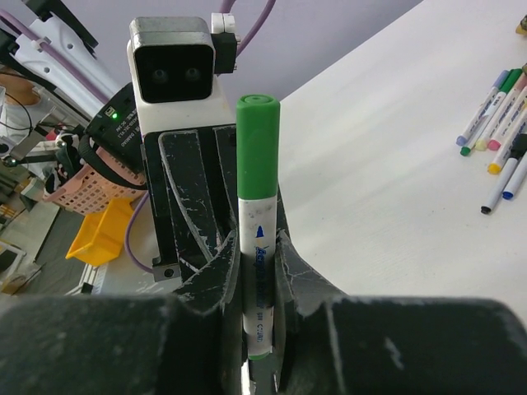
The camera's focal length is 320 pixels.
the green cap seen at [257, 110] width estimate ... 0.012 metres
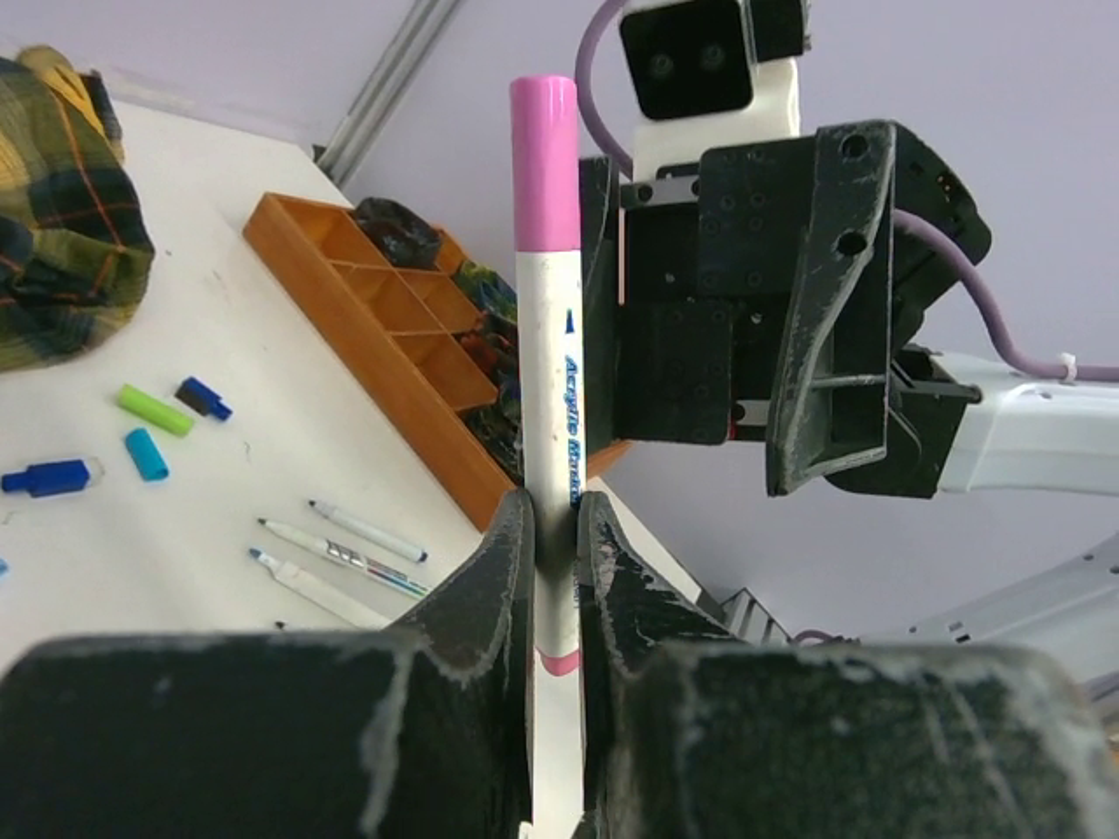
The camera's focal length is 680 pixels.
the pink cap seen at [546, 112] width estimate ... 0.011 metres
